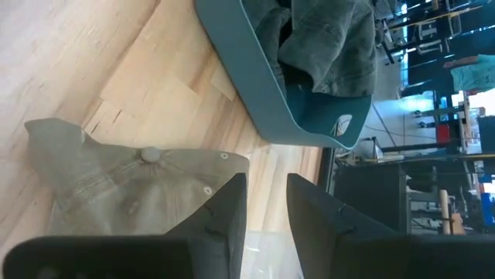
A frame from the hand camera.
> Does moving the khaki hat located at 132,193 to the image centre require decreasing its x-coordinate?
no
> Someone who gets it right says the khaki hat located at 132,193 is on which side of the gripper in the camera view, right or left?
left
